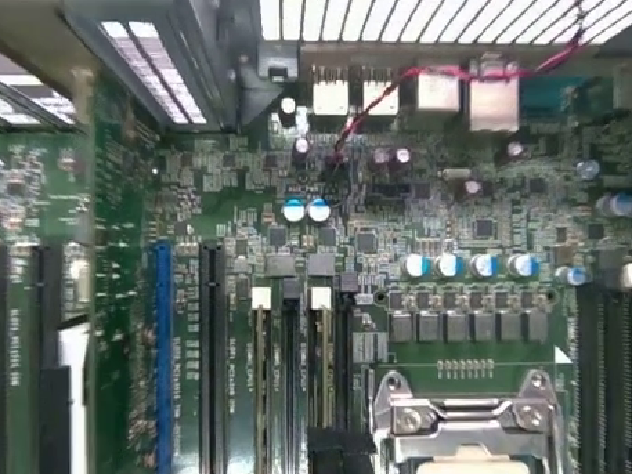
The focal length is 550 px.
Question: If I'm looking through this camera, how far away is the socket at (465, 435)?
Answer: Roughly 204mm

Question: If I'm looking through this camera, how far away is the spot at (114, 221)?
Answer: Roughly 148mm

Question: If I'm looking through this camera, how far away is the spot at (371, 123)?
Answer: Roughly 206mm

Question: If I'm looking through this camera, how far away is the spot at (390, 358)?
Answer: Roughly 210mm

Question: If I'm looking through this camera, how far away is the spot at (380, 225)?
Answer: Roughly 211mm

